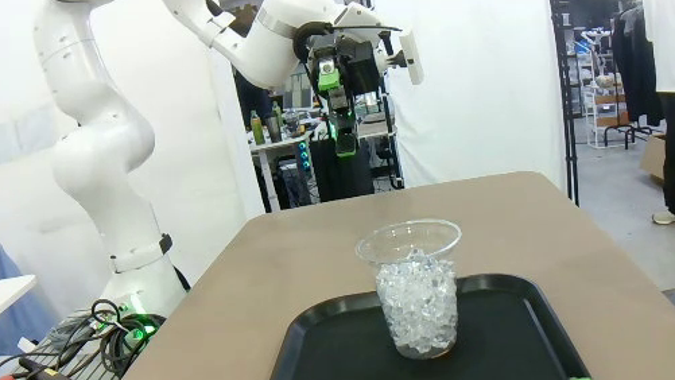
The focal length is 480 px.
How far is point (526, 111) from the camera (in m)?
2.460
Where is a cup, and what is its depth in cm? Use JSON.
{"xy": [418, 291], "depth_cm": 39.6}
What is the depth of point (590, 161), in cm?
416.4
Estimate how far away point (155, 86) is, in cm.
172.8
